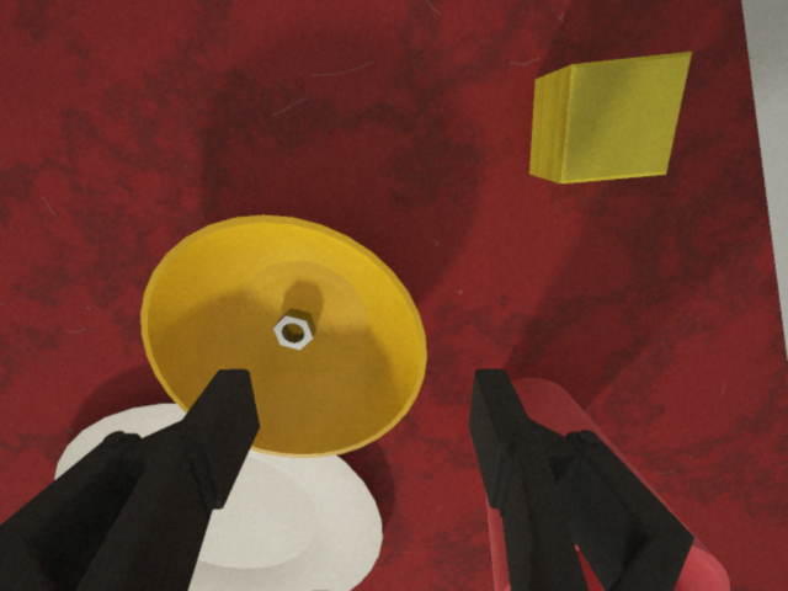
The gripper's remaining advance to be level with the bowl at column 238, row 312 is 8.4 centimetres.
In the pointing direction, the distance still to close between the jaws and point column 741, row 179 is 8.2 centimetres.
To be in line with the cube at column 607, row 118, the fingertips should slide 8.8 centimetres to the right.
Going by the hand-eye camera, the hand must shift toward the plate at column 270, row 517 down.
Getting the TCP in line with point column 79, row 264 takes 16.5 centimetres to the left and 1.9 centimetres up.
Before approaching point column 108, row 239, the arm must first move 14.3 centimetres to the left and 3.3 centimetres up.
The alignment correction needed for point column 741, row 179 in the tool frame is 18.1 centimetres to the right and 6.5 centimetres up.
